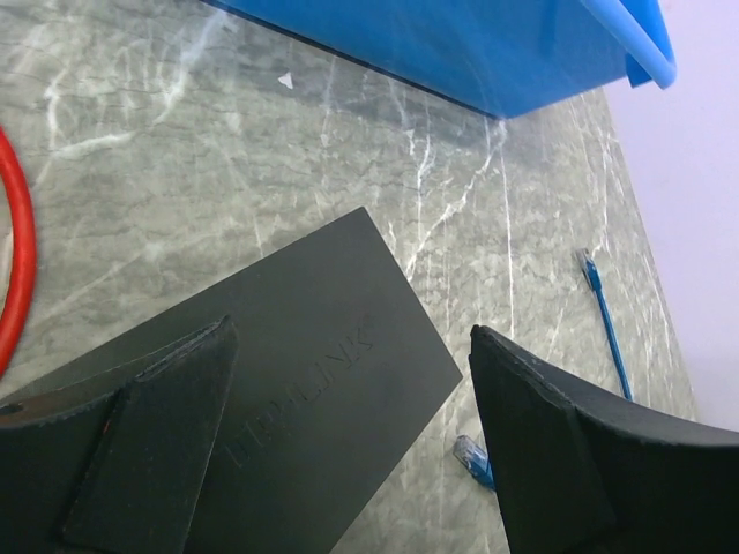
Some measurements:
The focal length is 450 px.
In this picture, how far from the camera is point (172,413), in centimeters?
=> 10.6 cm
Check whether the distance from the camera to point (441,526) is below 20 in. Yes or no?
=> yes
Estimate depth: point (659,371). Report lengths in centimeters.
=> 54.2 cm
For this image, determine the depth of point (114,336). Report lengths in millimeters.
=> 153 mm
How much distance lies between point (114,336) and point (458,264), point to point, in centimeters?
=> 21.2 cm
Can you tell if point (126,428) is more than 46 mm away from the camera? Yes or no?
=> yes
